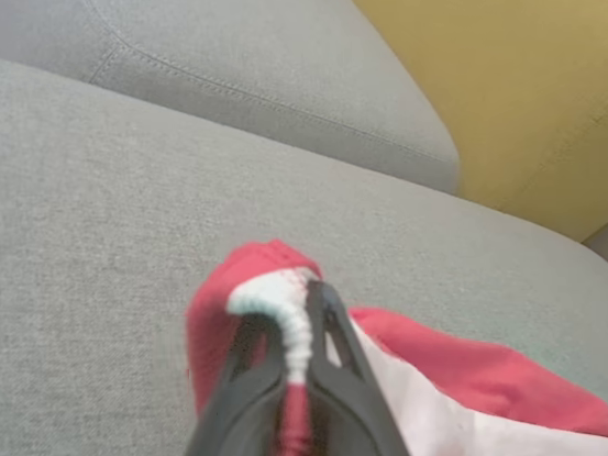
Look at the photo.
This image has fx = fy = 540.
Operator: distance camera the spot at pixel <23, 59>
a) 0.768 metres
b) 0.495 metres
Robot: b) 0.495 metres
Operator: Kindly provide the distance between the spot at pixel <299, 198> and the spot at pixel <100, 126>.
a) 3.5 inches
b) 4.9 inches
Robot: b) 4.9 inches
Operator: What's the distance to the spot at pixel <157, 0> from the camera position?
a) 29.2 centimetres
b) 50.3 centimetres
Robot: b) 50.3 centimetres
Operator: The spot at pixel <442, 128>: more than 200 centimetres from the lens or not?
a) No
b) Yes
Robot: a) No
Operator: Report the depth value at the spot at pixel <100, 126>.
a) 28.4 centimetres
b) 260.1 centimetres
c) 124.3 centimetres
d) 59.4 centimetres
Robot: a) 28.4 centimetres
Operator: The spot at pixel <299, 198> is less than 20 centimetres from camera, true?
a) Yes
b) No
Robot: b) No
